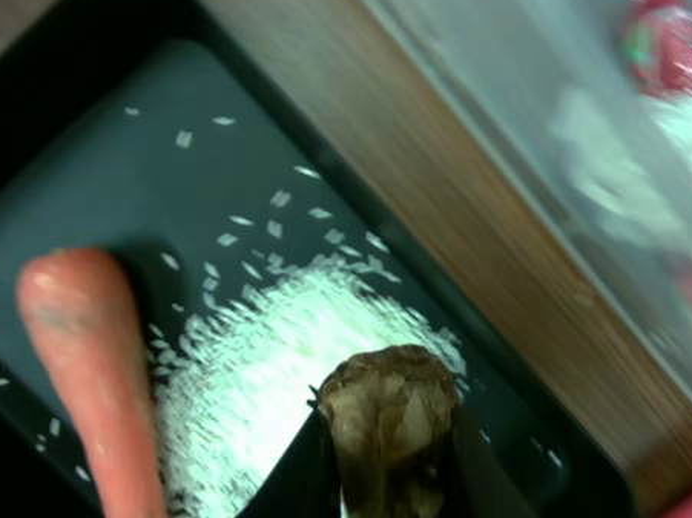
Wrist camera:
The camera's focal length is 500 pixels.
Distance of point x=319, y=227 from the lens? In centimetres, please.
20.8
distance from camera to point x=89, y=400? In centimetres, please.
19.1
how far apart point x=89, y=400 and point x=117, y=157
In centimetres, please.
9.5
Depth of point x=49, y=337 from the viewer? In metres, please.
0.184
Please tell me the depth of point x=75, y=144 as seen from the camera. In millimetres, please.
211
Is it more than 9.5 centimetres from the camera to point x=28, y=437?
Yes.
